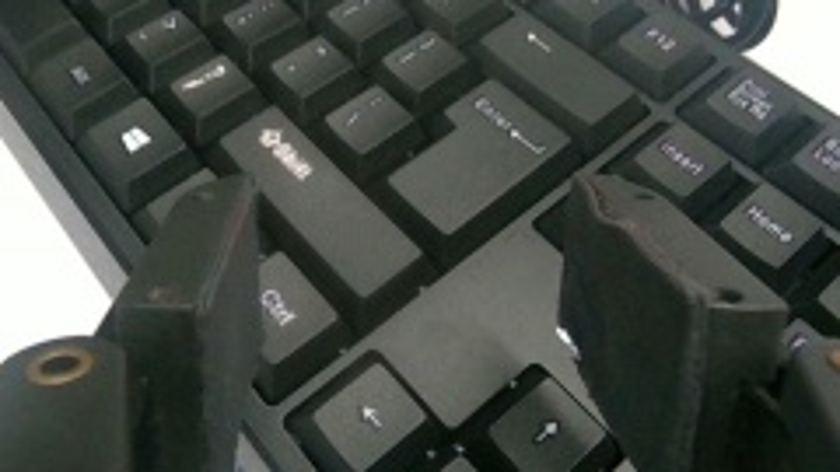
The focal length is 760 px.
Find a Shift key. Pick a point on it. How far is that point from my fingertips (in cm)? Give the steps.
Where the fingertips would meet: at (405, 235), depth ≈ 11.2 cm
Shift key: at (355, 253), depth ≈ 13.5 cm
Ahead = object depth - fingertip depth = 13.5 - 11.2 = 2.3 cm
Right of the fingertips ≈ -0.7 cm
Down from the fingertips ≈ 0.5 cm
Total distance = √(ahead² + right² + down²) = √(2.3² + (-0.7)² + 0.5²) = 2.5 cm
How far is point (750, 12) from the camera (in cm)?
17.3
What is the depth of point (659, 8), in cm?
17.0
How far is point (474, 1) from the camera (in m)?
0.169
